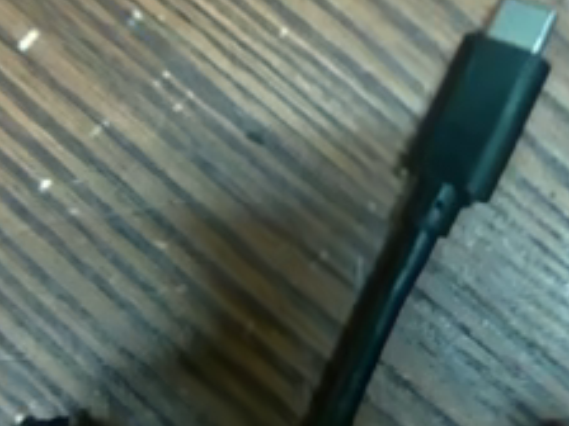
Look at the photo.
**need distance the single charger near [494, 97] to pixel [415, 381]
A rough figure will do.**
4 cm

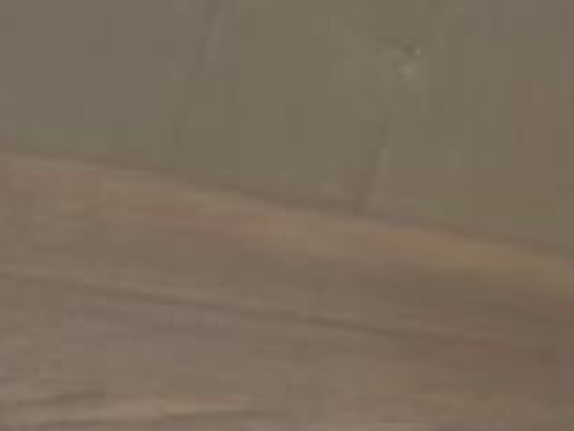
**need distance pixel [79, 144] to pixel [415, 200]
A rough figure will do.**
25 cm

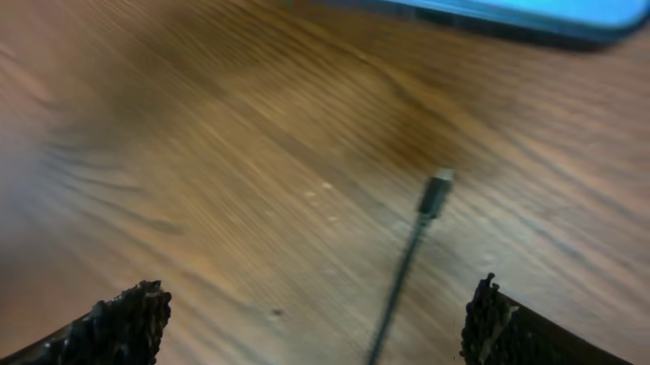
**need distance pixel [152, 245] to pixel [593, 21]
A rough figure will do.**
29 cm

